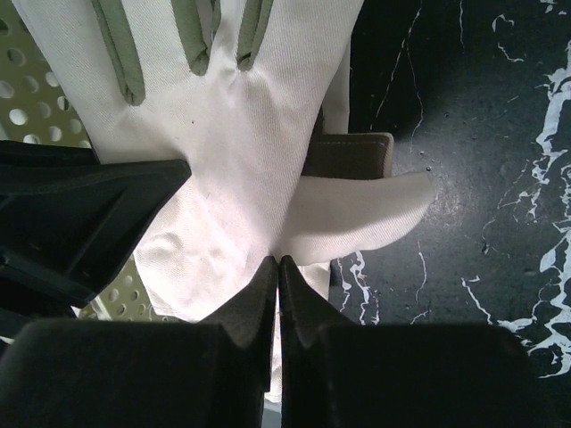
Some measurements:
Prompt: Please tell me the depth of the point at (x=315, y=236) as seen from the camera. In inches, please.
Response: 5.8 in

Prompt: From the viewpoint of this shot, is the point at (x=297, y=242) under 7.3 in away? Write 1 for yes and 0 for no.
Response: 1

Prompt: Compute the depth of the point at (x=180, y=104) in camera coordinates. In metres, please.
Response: 0.155 m

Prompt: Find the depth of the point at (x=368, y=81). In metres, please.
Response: 0.186 m

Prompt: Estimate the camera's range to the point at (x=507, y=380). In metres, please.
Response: 0.030 m

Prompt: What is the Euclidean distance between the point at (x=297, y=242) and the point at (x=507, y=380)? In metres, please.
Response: 0.118 m

